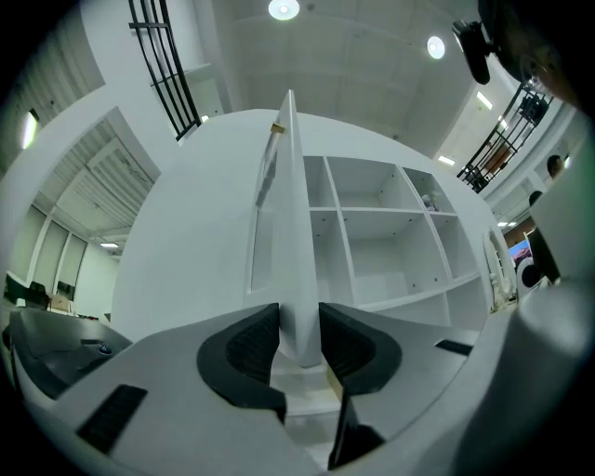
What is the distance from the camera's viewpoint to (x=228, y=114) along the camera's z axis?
1623 mm

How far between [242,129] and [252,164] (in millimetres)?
791

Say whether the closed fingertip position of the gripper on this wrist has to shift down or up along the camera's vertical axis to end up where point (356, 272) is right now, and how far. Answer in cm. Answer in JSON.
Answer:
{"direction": "down", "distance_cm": 11.3}

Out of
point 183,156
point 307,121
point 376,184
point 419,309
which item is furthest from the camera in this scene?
point 307,121

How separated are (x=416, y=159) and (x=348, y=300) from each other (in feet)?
5.638

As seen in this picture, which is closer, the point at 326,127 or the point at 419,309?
the point at 419,309

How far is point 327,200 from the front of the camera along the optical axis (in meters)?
0.594

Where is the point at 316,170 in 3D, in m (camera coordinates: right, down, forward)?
(0.100, -0.343, 0.675)

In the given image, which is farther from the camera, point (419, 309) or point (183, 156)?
point (183, 156)

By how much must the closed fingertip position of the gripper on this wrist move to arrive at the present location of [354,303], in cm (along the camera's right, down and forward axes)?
(14.6, 12.5, 23.0)

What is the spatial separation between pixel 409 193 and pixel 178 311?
1281 millimetres

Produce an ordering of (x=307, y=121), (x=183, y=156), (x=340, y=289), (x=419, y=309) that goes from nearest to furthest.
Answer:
1. (x=340, y=289)
2. (x=419, y=309)
3. (x=183, y=156)
4. (x=307, y=121)

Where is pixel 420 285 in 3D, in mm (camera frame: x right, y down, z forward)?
(560, 221, 496)

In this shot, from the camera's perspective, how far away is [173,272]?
60.7 cm

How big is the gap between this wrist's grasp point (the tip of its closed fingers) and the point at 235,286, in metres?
0.583

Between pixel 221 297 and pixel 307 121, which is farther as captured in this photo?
pixel 307 121

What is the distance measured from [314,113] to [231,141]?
3.910 m

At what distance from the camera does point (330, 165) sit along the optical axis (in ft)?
2.128

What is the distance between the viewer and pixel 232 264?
63.3cm

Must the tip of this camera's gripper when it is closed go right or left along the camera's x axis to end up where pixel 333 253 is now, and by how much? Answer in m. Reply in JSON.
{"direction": "right", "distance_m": 0.132}

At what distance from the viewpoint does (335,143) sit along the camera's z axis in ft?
3.718

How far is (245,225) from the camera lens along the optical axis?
0.725m

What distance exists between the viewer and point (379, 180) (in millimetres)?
726

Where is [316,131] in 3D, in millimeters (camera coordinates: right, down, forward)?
(201, -1099, 1245)

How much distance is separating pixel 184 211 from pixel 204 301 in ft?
2.005

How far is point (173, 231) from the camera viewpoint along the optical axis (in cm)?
71.5

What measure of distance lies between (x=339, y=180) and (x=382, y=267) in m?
0.515
